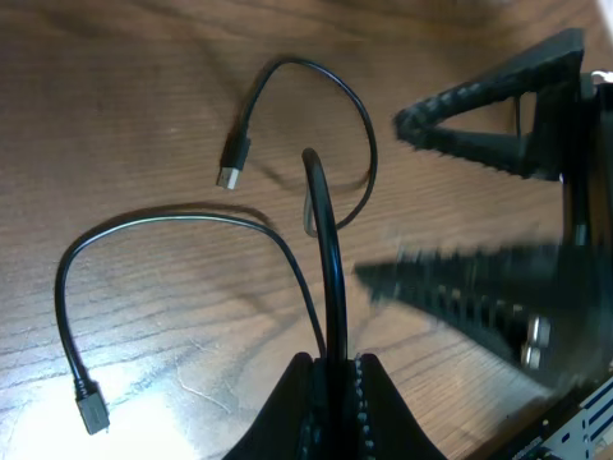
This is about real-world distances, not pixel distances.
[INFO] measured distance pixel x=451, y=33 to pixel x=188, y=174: 264mm
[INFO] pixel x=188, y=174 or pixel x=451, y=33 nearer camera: Pixel x=188, y=174
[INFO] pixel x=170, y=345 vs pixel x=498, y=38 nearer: Pixel x=170, y=345
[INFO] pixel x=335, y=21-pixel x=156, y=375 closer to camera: Pixel x=156, y=375
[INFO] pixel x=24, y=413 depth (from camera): 218mm
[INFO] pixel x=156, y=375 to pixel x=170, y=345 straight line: 18mm
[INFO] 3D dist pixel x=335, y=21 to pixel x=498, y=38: 190mm
